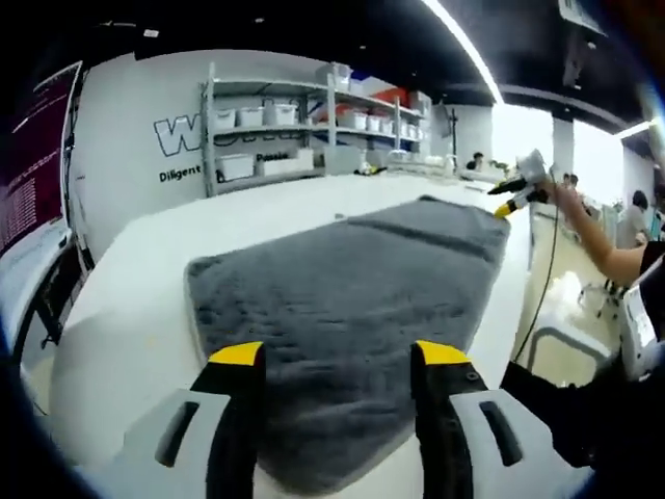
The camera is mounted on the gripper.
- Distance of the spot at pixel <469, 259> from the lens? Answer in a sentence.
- The estimated depth of the spot at pixel <469, 259> from the camera is 29.9 cm.
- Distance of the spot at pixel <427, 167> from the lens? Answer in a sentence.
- The estimated depth of the spot at pixel <427, 167> from the camera is 118.0 cm.
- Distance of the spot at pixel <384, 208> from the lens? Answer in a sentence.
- The estimated depth of the spot at pixel <384, 208> from the camera is 59.2 cm.
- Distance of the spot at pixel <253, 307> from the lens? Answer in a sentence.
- The estimated depth of the spot at pixel <253, 307> from the camera is 21.6 cm.
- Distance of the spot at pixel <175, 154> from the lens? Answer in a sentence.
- The estimated depth of the spot at pixel <175, 154> from the camera is 186.1 cm.
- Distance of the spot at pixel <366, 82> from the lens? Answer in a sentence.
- The estimated depth of the spot at pixel <366, 82> from the camera is 344.5 cm.
